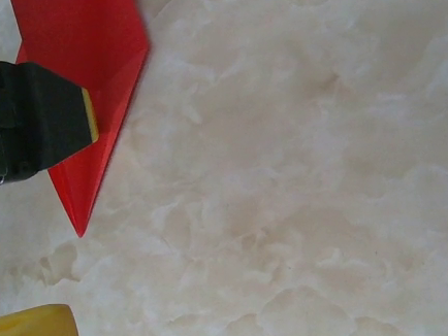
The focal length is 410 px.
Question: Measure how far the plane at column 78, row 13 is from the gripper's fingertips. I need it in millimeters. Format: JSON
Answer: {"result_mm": 280}

